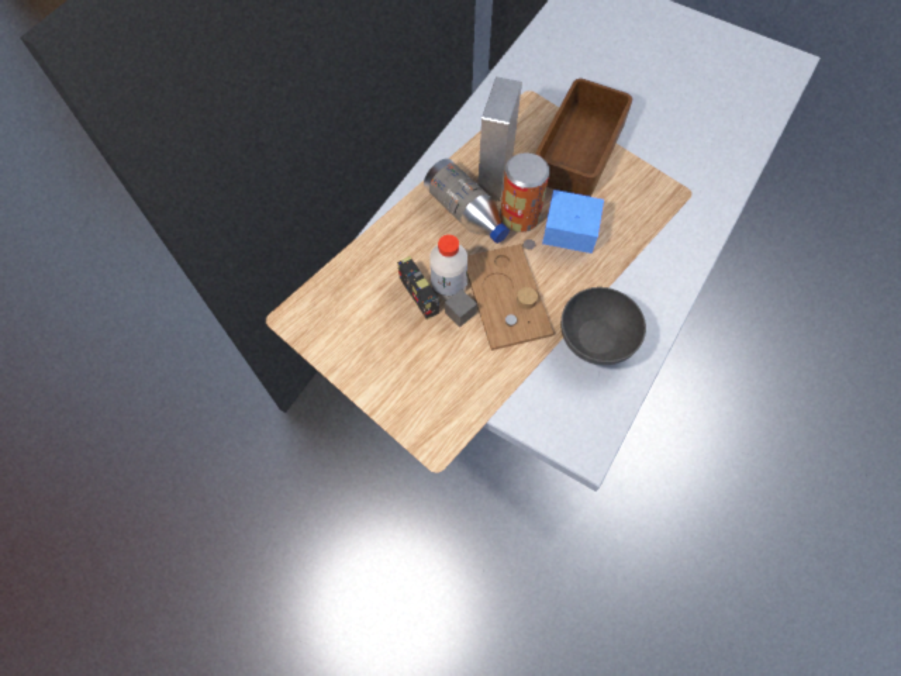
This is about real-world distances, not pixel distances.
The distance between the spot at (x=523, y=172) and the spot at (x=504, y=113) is 89 millimeters.
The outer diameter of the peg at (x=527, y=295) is 31 millimeters.
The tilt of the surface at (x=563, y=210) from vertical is 90°.
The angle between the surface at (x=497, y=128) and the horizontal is 89°.
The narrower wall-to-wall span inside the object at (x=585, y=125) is 96 millimeters.
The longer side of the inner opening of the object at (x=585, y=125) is 190 millimeters.
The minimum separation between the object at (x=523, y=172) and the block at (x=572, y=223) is 12 millimeters.
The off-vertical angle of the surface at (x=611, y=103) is 0°.
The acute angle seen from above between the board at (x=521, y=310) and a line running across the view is 75°.
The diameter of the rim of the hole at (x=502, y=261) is 25 millimeters.
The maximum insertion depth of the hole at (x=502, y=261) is 6 millimeters.
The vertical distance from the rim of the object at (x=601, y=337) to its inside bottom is 43 millimeters.
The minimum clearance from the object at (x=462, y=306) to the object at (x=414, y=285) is 8 millimeters.
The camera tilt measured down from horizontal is 64°.
